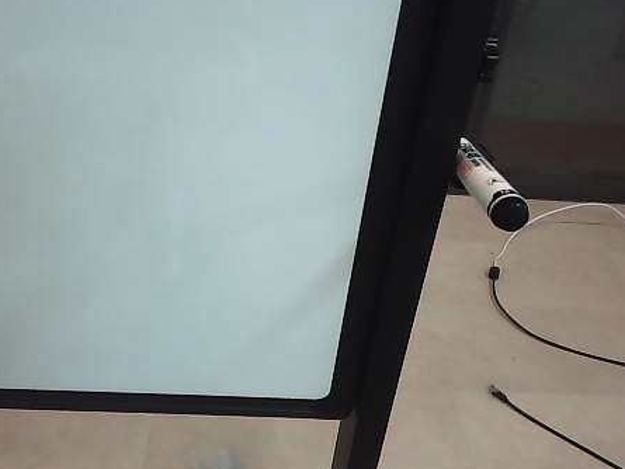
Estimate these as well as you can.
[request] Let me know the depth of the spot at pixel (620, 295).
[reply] Approximately 1790 millimetres
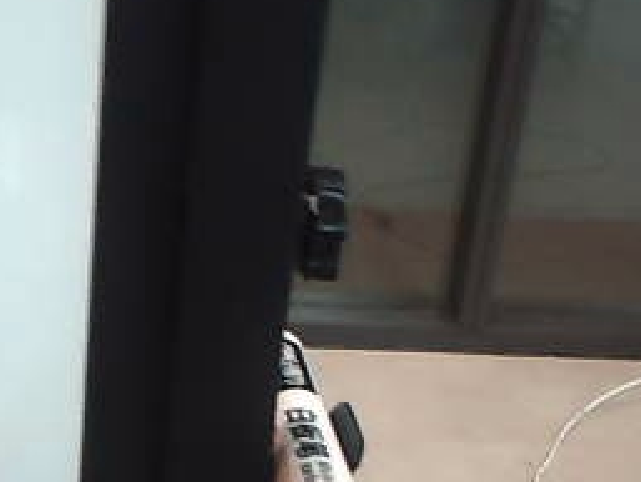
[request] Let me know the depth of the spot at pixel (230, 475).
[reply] Approximately 217 millimetres
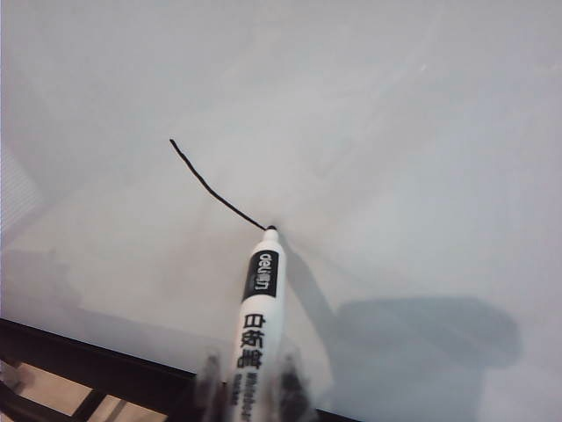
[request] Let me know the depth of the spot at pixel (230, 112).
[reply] Approximately 154 millimetres
